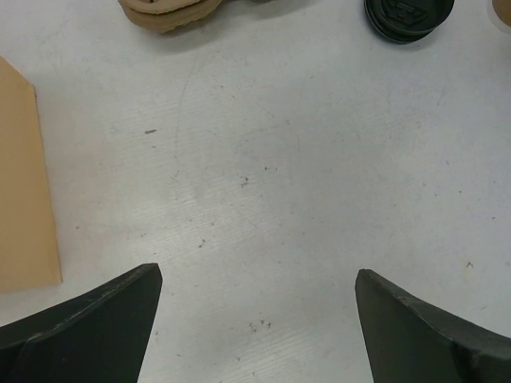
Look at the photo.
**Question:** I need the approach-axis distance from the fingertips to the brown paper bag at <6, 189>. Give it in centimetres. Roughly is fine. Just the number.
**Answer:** 13

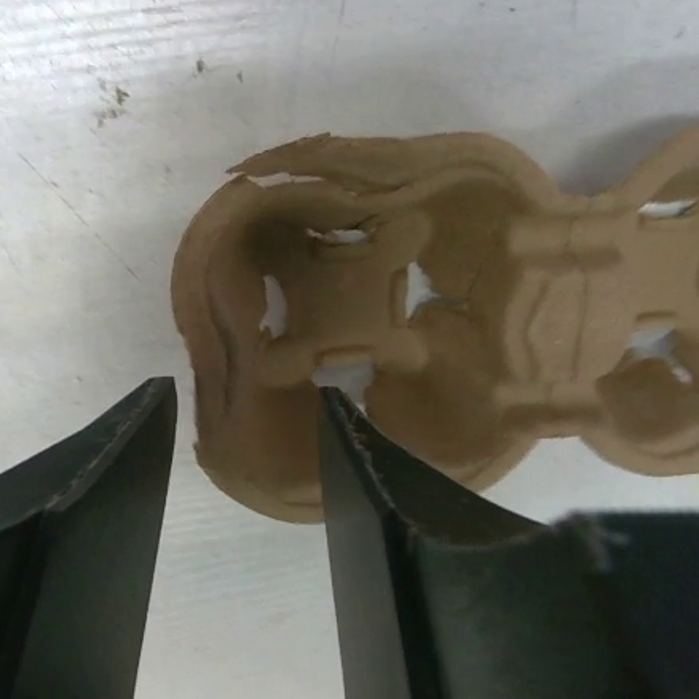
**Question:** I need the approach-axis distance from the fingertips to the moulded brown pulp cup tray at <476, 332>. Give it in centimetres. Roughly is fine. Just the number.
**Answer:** 3

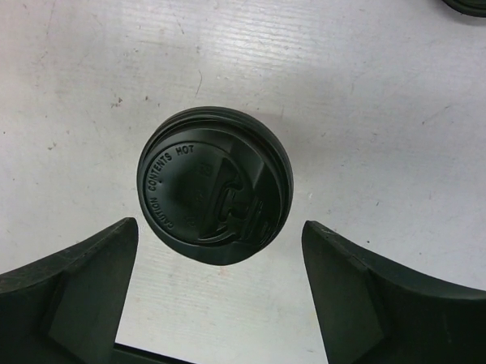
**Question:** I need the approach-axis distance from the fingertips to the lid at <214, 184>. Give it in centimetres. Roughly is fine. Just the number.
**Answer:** 2

